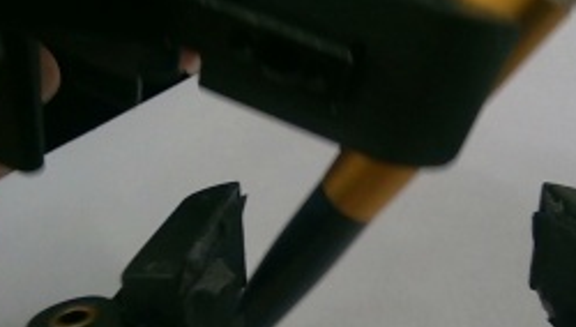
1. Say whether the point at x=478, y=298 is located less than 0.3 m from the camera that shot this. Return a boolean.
True
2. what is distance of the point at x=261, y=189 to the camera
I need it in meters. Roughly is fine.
0.31 m
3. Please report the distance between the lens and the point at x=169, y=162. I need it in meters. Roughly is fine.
0.37 m
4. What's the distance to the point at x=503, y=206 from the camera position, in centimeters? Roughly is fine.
24 cm
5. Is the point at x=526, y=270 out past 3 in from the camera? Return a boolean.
True
